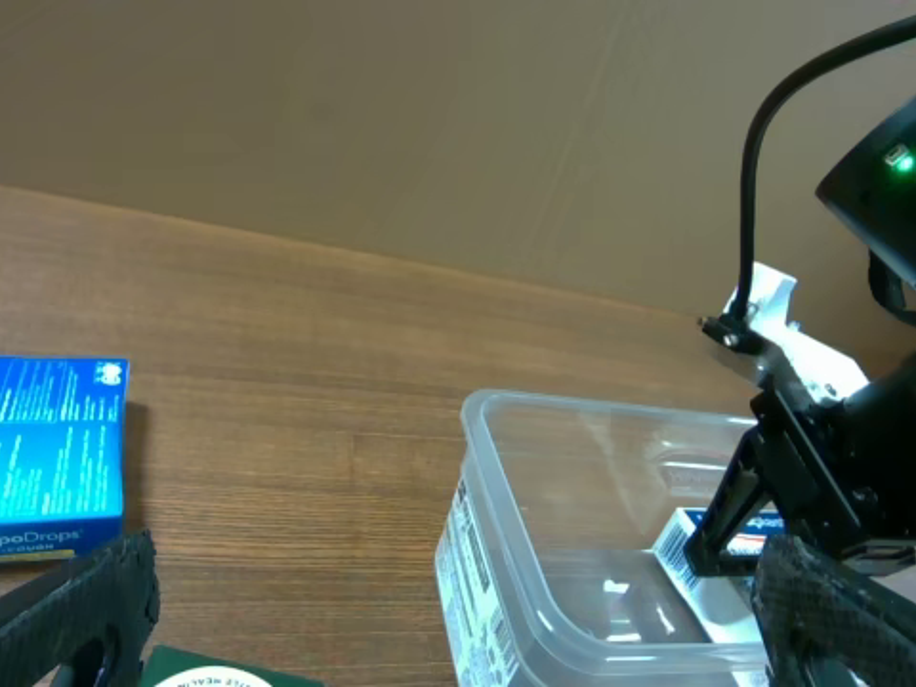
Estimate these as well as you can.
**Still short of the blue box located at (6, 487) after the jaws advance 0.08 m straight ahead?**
yes

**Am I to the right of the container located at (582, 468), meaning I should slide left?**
no

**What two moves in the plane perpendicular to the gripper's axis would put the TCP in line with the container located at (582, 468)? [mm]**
right by 64 mm / down by 123 mm

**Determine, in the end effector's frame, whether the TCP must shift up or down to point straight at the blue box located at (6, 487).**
down

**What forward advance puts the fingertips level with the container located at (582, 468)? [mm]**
184 mm

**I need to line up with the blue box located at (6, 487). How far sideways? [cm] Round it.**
left by 18 cm

